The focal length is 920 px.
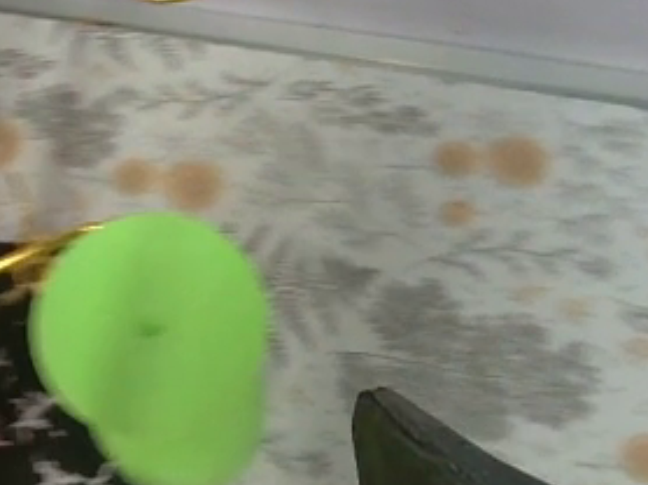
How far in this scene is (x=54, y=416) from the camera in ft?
1.768

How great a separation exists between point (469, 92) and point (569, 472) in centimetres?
26.0

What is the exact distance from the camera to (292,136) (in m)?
0.637

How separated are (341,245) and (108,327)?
33.0cm

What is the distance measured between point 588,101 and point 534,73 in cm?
4.0

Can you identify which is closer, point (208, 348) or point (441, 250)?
point (208, 348)

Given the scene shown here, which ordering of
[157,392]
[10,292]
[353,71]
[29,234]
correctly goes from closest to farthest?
1. [157,392]
2. [10,292]
3. [29,234]
4. [353,71]

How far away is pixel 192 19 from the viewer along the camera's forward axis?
67.2cm

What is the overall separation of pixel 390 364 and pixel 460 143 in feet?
0.531

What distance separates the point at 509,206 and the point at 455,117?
72 mm

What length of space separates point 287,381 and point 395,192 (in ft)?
0.482

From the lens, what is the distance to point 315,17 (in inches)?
26.44

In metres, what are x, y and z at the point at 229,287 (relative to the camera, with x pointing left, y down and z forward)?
(0.031, 0.015, 0.295)

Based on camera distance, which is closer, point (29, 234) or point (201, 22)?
point (29, 234)

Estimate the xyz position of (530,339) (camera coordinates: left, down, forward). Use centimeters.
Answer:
(-12.5, 6.1, 59.0)

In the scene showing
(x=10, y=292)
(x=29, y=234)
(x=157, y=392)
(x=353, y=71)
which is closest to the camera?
(x=157, y=392)

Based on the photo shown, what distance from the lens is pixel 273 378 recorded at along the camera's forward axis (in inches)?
22.54

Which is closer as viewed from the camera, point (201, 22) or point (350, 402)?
point (350, 402)

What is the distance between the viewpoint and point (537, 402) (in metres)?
0.575

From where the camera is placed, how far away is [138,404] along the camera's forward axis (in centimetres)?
28.0

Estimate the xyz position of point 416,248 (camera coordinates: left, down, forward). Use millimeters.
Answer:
(-57, 4, 609)

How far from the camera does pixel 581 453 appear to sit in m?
0.564

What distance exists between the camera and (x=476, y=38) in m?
0.671
